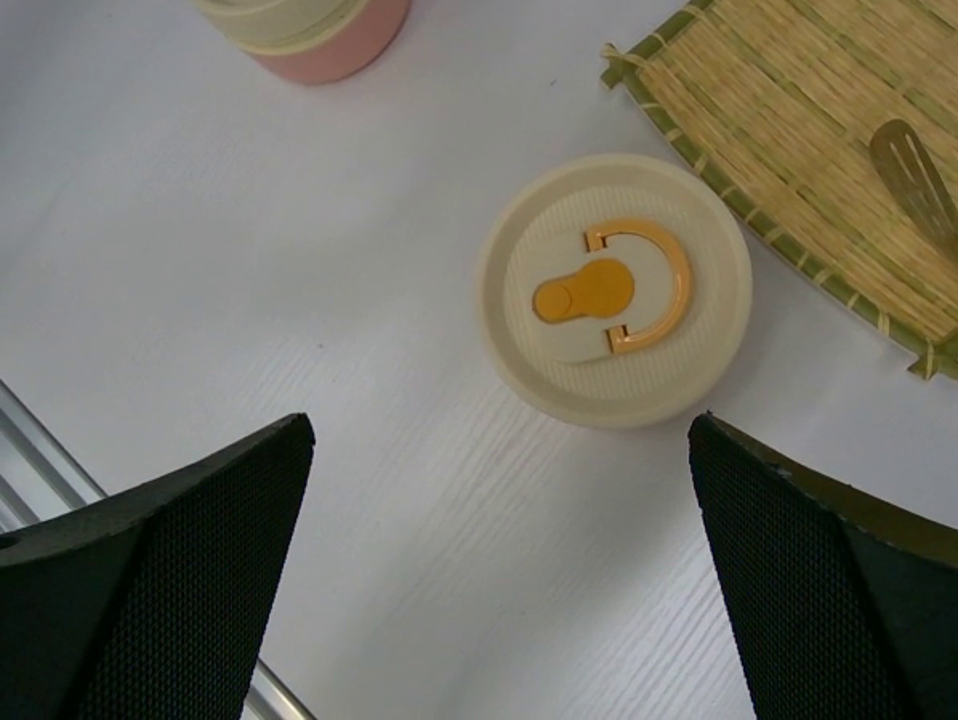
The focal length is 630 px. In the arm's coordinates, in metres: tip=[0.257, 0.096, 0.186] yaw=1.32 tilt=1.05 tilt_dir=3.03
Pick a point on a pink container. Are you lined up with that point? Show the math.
Pink container: pixel (311, 13)
Where the gripper would land if lowered vertically: (577, 434)
Offset right in the picture: about -0.131 m
Offset up in the picture: about 0.215 m
Picture right, in the arm's axes = (cos(yaw), sin(yaw)) = (cos(1.32), sin(1.32)) = (0.248, 0.969)
Picture up, in the arm's axes = (-sin(yaw), cos(yaw)) = (-0.969, 0.248)
Move = offset right * picture right + offset up * picture up = -0.131 * (0.248, 0.969) + 0.215 * (-0.969, 0.248) = (-0.241, -0.074) m
Target = tip + move = (0.257, 0.096) + (-0.241, -0.074) = (0.016, 0.022) m
Length of the move = sqrt((-0.241)^2 + (-0.074)^2) = 0.252 m
Lined up (within 0.02 m)? 0.252 >= 0.02, so no
